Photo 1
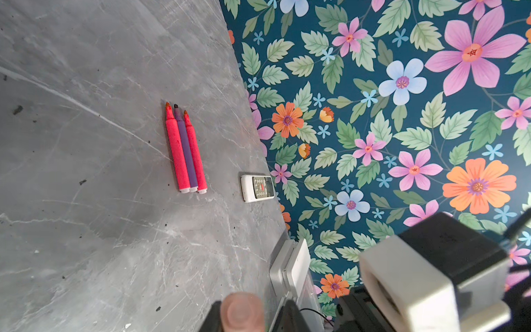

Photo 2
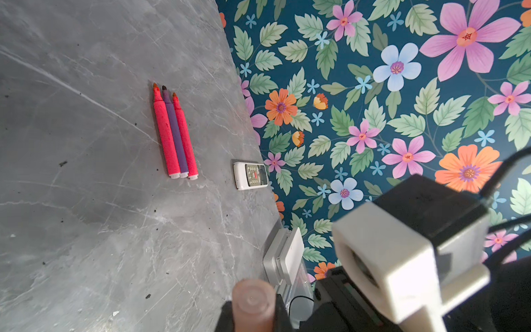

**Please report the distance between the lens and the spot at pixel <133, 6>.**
Depth: 32.5 cm.

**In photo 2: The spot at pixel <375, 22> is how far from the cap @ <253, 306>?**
Just about 58.9 cm.

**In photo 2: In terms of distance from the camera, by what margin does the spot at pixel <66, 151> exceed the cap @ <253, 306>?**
About 13.5 cm further away.

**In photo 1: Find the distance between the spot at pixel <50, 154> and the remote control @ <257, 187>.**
~35.5 cm

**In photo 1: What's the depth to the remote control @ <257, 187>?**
Roughly 50.5 cm from the viewpoint.

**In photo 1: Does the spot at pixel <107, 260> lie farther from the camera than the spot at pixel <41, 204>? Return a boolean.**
true

